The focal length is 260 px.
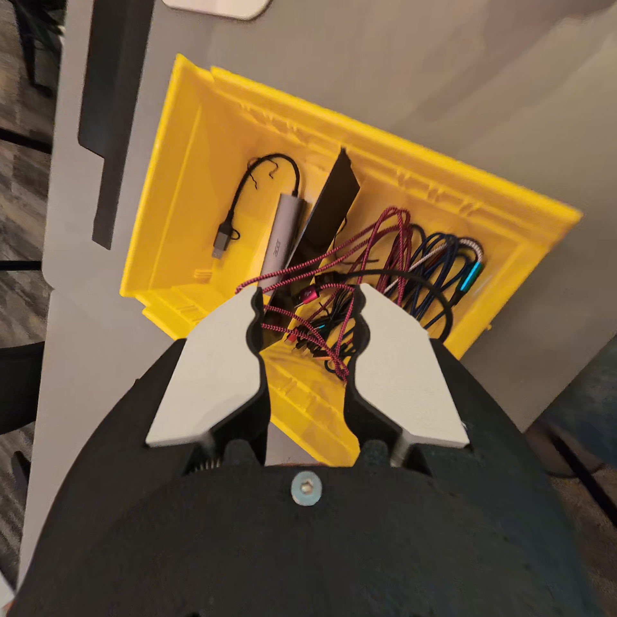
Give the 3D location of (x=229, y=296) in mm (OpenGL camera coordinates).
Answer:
(-101, 16, -333)

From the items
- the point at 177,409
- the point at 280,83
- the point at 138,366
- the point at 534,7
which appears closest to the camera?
the point at 177,409

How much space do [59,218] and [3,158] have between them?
7.450 ft

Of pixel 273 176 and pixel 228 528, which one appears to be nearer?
pixel 228 528

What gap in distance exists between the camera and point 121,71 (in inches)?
13.86

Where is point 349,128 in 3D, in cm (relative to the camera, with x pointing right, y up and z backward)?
(2.5, 10.8, -15.6)

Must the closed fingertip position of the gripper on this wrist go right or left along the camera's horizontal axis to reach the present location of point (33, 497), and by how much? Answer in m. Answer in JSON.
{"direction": "left", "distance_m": 0.757}

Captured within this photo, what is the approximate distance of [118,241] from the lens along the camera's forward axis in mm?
406

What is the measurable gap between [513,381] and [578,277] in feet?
0.32

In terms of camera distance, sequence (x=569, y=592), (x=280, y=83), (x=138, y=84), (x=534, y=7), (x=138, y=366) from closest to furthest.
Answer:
(x=569, y=592), (x=534, y=7), (x=280, y=83), (x=138, y=84), (x=138, y=366)

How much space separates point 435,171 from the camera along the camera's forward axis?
5.84 inches

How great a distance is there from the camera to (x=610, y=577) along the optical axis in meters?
0.78

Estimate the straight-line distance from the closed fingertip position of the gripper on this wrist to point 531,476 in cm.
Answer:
11.0

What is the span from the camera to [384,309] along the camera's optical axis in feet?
0.34

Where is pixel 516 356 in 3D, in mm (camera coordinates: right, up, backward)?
(180, -42, -224)

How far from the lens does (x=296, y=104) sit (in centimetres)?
16.5

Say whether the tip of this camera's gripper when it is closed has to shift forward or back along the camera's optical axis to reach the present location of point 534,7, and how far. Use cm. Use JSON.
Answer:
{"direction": "forward", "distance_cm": 4.6}

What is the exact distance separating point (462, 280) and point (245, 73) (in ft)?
1.03

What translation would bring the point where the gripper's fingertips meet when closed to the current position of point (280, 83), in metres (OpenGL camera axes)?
(-0.030, 0.225, -0.128)

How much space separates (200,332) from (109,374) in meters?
0.52

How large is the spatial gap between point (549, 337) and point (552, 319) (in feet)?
0.05

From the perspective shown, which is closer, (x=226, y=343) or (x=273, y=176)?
(x=226, y=343)

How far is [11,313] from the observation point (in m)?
2.05

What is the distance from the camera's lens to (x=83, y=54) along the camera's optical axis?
14.80 inches

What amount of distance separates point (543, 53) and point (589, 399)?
28.0 centimetres

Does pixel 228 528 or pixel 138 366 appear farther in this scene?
pixel 138 366

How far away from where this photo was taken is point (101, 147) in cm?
38.9
